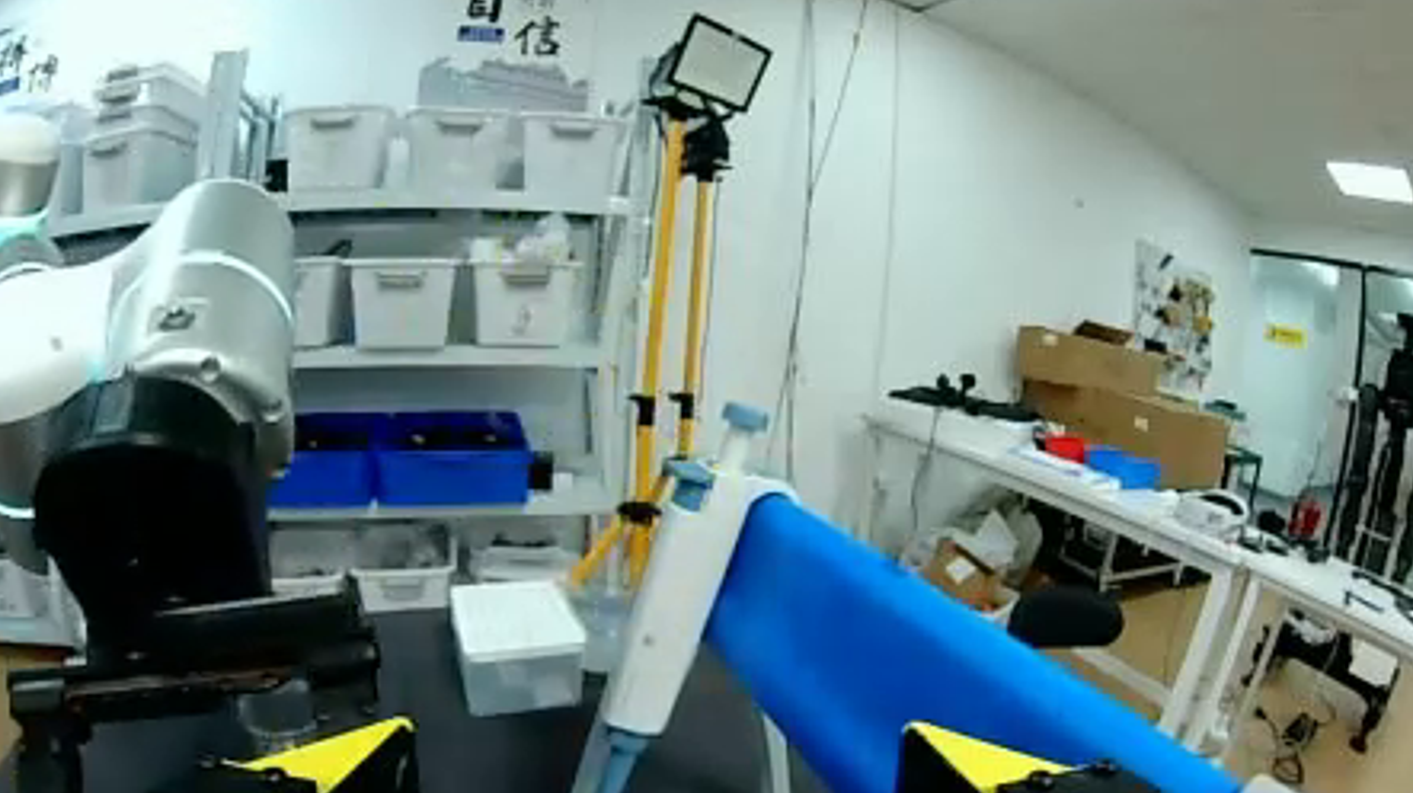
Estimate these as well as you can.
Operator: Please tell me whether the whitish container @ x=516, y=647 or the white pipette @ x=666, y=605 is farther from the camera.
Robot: The whitish container
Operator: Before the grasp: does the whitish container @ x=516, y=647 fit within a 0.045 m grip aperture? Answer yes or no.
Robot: No
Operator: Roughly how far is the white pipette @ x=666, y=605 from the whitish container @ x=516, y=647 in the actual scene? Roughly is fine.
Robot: 30 cm
